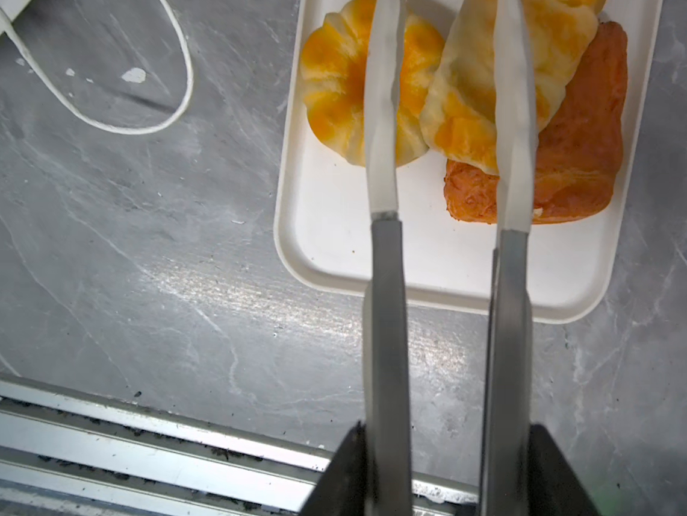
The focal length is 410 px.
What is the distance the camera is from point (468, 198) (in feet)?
0.751

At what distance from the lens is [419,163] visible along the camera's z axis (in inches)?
10.04

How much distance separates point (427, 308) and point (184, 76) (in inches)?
8.06

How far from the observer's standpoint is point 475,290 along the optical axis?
0.264 m

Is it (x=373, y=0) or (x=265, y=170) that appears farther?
(x=265, y=170)

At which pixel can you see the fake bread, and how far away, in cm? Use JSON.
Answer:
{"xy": [561, 40], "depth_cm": 16.6}

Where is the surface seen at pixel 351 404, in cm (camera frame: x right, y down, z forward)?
(1.0, 9.2, 29.3)

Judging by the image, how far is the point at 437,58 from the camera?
20.1 centimetres

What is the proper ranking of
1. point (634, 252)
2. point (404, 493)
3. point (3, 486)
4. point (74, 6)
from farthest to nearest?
point (3, 486)
point (74, 6)
point (634, 252)
point (404, 493)

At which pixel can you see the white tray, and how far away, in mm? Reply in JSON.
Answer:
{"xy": [441, 266], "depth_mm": 265}

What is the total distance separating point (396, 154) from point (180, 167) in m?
0.142

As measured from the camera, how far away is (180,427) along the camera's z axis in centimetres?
31.1

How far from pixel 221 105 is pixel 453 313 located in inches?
7.65

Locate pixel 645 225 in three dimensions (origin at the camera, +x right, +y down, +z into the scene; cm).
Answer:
(20.8, -1.9, 24.1)

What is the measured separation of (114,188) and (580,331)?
1.035ft

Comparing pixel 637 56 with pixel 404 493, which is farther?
pixel 637 56

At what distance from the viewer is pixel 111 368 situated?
311 millimetres

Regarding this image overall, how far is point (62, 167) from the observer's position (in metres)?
0.292

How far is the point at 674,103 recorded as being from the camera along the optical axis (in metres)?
0.223
